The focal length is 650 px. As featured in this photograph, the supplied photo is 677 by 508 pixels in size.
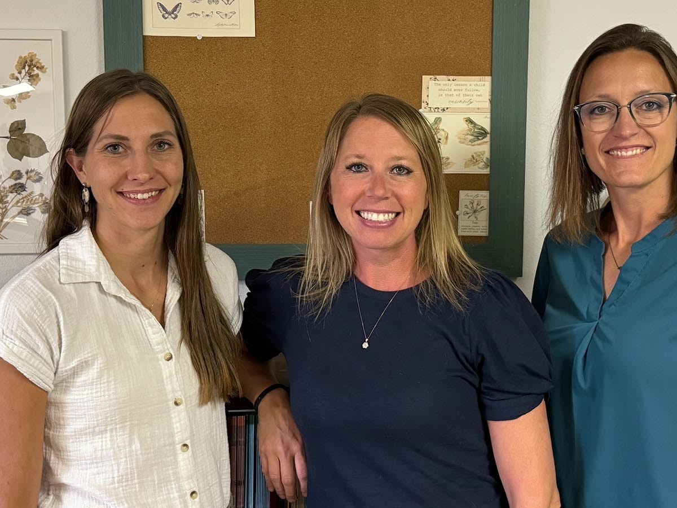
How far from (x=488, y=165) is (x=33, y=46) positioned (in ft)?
4.43

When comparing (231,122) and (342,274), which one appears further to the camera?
(231,122)

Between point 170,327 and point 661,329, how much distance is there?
0.94 metres

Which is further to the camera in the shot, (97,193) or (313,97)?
(313,97)

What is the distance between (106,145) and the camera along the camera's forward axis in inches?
49.6

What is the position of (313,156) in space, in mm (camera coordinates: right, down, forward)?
(-71, -286, 1920)

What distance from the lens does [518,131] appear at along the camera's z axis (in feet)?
6.21

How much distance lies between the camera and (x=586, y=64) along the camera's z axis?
135cm

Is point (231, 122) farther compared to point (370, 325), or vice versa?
point (231, 122)

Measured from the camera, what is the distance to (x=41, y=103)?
74.8 inches

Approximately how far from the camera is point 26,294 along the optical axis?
1146mm

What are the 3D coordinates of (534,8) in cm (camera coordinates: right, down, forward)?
(58, -73, 191)

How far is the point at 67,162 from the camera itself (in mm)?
1313

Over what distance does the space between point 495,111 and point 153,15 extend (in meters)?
1.02

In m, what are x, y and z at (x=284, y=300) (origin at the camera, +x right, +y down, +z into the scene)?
(-0.12, 0.10, 1.40)

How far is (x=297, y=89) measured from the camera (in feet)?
6.24

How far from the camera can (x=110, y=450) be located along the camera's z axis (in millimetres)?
1185

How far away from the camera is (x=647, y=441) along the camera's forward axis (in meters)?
1.20

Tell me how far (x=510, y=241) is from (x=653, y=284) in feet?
2.38

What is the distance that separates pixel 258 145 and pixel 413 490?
1107 millimetres

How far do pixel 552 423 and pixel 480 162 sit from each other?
84cm
